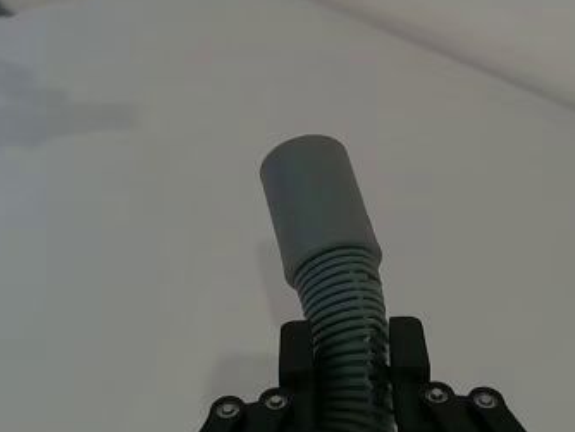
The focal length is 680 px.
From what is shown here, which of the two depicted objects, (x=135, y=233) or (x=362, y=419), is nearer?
(x=362, y=419)

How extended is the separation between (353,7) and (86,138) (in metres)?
0.230

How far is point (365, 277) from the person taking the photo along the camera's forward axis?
174 millimetres

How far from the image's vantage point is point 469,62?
484 millimetres

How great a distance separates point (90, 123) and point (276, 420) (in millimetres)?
300

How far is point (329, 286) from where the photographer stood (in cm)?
17.2

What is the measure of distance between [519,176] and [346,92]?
12.0 cm

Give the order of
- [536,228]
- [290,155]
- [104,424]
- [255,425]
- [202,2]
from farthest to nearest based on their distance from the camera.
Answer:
[202,2]
[536,228]
[104,424]
[290,155]
[255,425]

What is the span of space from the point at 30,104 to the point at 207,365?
208mm

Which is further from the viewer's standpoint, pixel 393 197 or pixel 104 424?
pixel 393 197

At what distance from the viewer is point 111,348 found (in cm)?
31.2

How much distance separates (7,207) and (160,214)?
0.263ft

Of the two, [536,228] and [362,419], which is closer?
[362,419]

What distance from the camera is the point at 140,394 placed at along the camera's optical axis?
298 millimetres

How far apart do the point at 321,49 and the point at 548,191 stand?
0.179 meters

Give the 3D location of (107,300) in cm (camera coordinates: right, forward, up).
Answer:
(-8.5, 32.9, -4.0)

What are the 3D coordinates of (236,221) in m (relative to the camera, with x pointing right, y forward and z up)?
(-0.027, 0.363, -0.003)

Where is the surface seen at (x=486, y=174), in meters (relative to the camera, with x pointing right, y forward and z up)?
(0.118, 0.397, 0.025)

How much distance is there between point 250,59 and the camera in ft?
1.477

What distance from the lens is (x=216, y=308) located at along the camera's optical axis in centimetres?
32.8

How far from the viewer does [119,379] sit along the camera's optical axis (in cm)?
30.2

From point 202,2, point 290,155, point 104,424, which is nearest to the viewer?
point 290,155

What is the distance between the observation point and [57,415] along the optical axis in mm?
290
